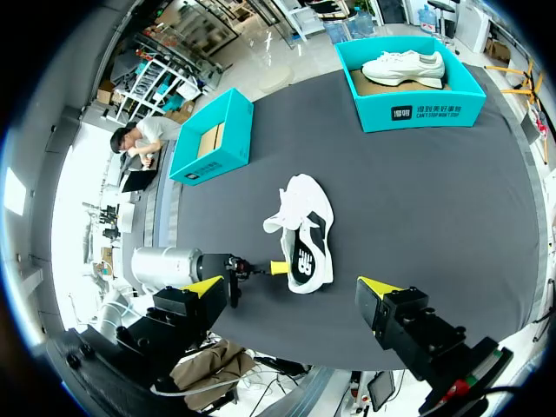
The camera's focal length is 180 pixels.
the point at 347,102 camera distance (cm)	48.0
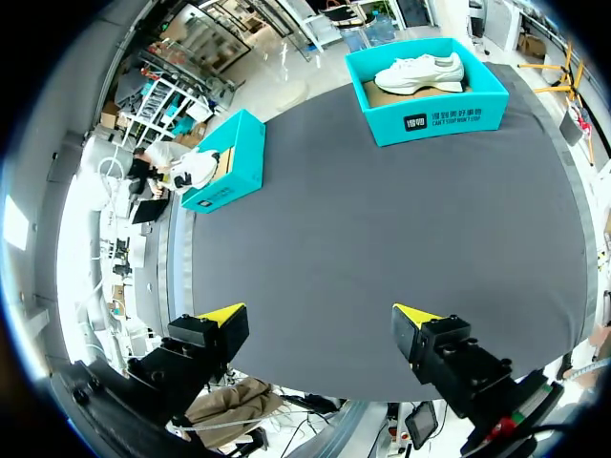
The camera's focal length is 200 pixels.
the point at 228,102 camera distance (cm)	261.7
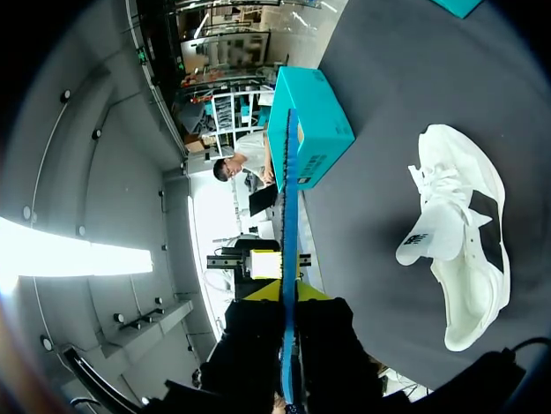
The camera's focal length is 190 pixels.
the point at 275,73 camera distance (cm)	275.3
